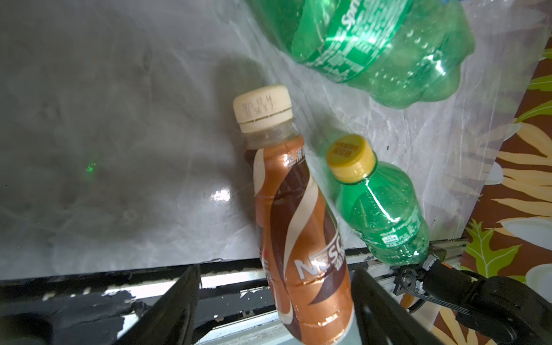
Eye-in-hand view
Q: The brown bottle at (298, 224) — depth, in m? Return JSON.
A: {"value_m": 0.099}
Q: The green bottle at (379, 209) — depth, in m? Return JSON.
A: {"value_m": 0.148}
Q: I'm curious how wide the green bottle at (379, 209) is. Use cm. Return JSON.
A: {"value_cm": 5.9}
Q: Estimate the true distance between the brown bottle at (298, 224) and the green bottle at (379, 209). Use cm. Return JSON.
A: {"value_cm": 8.4}
